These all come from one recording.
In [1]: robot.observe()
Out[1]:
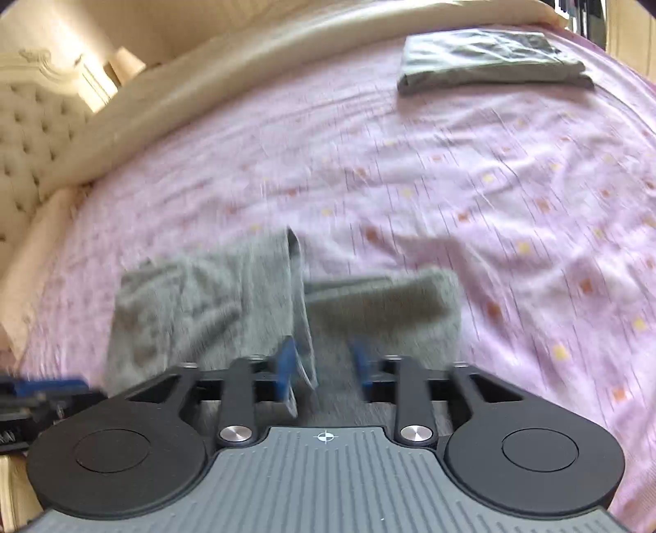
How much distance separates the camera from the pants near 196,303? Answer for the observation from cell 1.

21.7 cm

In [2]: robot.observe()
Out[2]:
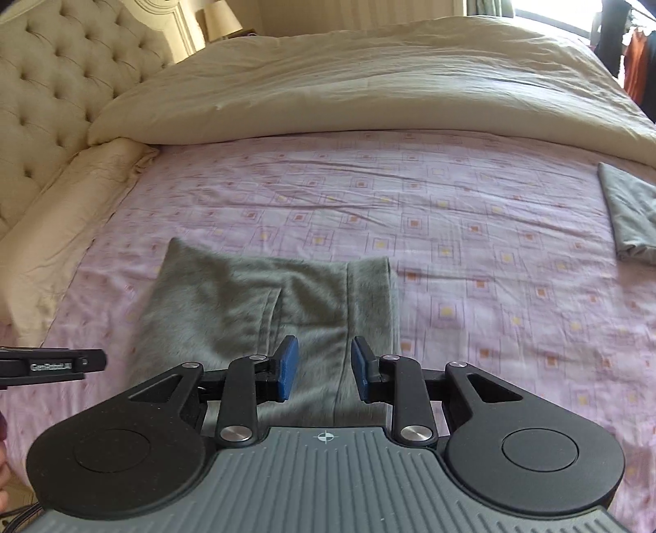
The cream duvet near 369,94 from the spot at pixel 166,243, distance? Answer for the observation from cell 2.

46.8 cm

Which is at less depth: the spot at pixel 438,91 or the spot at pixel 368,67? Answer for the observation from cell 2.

The spot at pixel 438,91

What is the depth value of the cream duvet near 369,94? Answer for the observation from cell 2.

52.9 cm

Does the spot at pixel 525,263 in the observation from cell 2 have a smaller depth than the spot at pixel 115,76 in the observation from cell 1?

Yes

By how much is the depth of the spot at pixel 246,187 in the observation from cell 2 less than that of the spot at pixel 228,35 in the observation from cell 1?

42.2 cm

